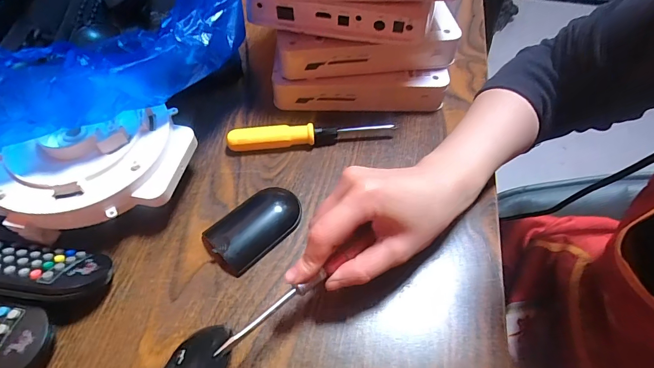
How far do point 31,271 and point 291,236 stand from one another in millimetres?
182

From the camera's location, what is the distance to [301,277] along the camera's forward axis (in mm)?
224

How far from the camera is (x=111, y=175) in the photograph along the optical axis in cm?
26.8

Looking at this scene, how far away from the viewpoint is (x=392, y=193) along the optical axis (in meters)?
0.221

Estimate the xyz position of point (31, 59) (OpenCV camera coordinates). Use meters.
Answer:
(-0.251, -0.106, 0.309)

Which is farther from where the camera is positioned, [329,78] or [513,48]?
[513,48]

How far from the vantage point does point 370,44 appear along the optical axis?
0.334m

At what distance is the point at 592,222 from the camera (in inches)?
17.37

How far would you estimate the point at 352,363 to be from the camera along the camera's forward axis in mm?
249

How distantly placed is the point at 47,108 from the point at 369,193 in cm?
23.4

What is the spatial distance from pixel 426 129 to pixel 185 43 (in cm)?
23.2

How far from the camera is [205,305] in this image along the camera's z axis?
0.271 meters

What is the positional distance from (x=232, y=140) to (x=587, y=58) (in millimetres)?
307

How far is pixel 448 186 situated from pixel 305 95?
184 mm

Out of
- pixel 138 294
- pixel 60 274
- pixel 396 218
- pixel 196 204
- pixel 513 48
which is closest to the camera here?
pixel 396 218

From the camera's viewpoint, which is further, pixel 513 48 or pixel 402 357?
pixel 513 48

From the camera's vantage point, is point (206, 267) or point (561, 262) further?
point (561, 262)

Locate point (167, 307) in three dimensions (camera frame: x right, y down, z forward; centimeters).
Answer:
(-11.9, 9.2, 27.0)

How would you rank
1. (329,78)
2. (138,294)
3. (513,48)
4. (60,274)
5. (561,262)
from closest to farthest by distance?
(60,274)
(138,294)
(329,78)
(561,262)
(513,48)

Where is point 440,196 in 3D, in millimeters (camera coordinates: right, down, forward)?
(75, 8, 240)

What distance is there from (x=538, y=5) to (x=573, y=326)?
1.484m

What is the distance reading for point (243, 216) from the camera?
30.3 cm

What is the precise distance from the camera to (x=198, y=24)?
0.288 metres
